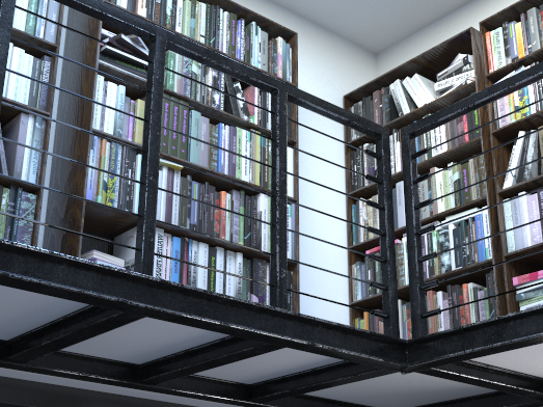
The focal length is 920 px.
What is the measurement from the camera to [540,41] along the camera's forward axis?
398 cm

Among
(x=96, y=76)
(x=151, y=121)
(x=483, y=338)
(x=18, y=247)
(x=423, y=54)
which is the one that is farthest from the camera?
(x=423, y=54)

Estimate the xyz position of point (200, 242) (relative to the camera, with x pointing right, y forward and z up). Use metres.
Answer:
(-0.28, 3.62, -0.15)

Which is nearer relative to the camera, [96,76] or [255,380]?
[96,76]

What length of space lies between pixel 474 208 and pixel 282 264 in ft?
4.53

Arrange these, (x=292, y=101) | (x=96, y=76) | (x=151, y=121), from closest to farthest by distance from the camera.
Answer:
(x=151, y=121)
(x=292, y=101)
(x=96, y=76)

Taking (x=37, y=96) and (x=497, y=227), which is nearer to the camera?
(x=37, y=96)

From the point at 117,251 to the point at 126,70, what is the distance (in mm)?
723

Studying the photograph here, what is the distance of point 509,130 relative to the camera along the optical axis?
400 cm

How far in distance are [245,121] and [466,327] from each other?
1.41 metres

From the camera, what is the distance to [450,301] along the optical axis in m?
3.99

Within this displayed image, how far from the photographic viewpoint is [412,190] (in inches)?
134

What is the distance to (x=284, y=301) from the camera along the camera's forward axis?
2903 mm

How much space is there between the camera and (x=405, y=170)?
345cm

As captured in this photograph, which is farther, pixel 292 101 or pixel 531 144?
pixel 531 144

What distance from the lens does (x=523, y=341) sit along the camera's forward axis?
9.32 ft

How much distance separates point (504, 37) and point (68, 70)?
6.36 ft

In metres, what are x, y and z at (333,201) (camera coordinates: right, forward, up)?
(0.31, 4.61, 0.01)

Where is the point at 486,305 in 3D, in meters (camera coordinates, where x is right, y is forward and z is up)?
(0.90, 3.84, -0.43)

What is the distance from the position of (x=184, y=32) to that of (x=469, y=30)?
4.47 ft

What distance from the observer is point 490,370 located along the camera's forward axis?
349 centimetres

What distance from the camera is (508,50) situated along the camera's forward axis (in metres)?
4.12

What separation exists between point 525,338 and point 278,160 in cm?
98
